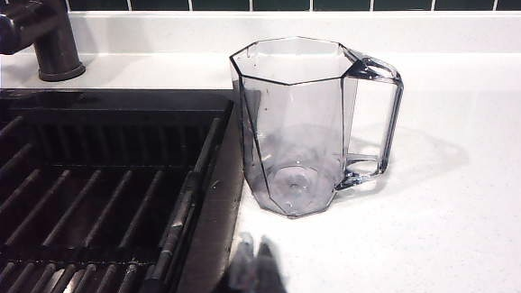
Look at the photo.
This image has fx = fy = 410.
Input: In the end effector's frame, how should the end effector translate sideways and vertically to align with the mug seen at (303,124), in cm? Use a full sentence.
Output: In the gripper's frame, pointing the fingers straight at the mug seen at (303,124) calls for a shift of 1.2 centimeters right and 6.9 centimeters down.
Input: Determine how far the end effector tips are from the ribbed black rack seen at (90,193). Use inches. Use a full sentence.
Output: The ribbed black rack seen at (90,193) sits 13.7 inches from the gripper's fingertips.
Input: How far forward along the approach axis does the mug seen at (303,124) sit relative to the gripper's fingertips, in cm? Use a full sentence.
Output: The along-axis distance from the fingertips to the mug seen at (303,124) works out to 14.5 centimeters.
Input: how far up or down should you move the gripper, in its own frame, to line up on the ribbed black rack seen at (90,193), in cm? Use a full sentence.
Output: In gripper coordinates, the vertical correction needed to align with the ribbed black rack seen at (90,193) is 20.2 centimeters down.
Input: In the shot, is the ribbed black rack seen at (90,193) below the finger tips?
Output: No.
